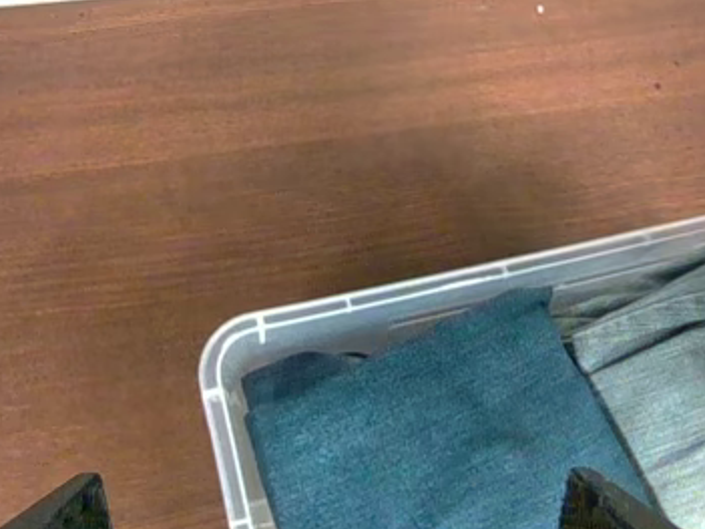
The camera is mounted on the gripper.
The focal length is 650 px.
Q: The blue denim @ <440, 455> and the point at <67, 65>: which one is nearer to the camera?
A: the blue denim @ <440, 455>
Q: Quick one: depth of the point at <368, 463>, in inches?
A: 11.9 inches
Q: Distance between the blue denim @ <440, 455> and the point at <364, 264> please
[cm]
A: 18.4 centimeters
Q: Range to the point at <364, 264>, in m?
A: 0.466 meters
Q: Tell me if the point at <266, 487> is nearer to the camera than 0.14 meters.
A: no
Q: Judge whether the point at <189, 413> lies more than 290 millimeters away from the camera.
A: yes
